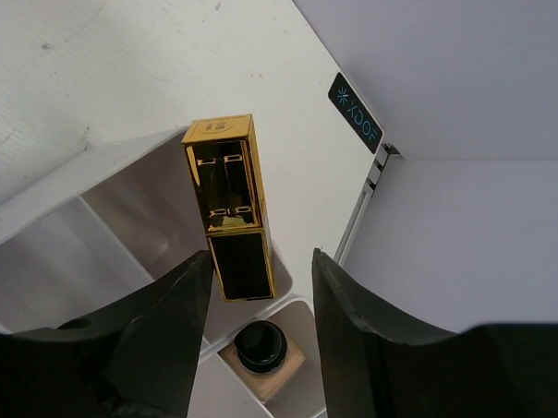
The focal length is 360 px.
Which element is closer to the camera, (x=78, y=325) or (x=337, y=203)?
(x=78, y=325)

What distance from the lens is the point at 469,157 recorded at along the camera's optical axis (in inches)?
17.51

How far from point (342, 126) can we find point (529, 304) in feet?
0.84

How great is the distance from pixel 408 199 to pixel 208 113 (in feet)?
0.98

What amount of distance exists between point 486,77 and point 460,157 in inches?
5.57

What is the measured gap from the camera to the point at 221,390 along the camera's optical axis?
22.2 cm

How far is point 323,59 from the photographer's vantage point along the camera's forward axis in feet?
1.22

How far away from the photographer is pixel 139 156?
13.4 centimetres

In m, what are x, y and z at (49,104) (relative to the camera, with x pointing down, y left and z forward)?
(-0.063, 0.138, 0.216)

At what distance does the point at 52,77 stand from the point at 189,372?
0.653 ft

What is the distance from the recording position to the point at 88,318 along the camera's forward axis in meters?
0.08

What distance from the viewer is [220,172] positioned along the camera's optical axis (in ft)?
0.42

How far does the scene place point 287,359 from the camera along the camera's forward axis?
0.567 ft

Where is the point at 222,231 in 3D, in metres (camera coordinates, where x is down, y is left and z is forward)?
(0.009, 0.022, 0.139)

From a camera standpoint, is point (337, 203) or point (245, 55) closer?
point (245, 55)

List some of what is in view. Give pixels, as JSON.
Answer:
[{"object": "white tray", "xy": [81, 180]}]

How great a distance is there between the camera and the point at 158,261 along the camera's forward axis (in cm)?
26.7

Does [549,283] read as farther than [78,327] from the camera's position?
Yes
